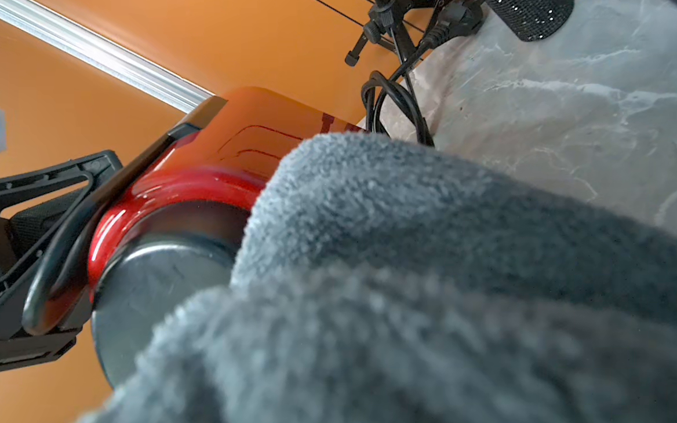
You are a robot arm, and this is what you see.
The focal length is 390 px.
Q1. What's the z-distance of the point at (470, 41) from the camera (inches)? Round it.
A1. About 16in.

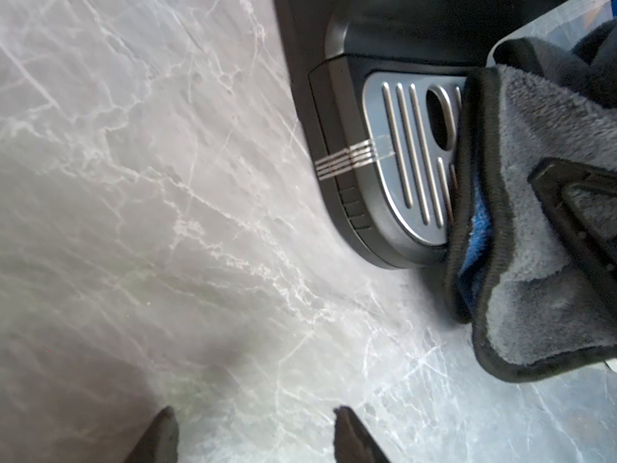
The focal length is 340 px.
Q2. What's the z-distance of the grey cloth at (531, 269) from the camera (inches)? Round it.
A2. About 7in.

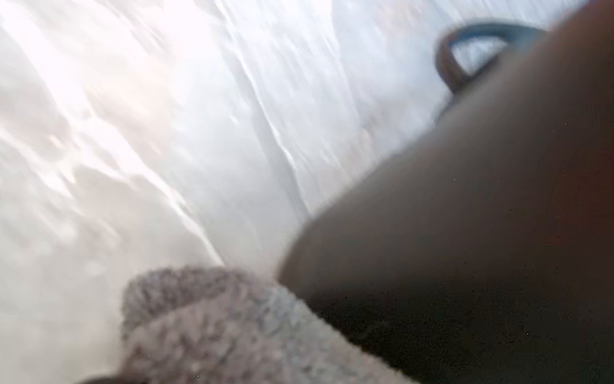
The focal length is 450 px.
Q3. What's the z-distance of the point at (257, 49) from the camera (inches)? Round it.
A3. About 6in.

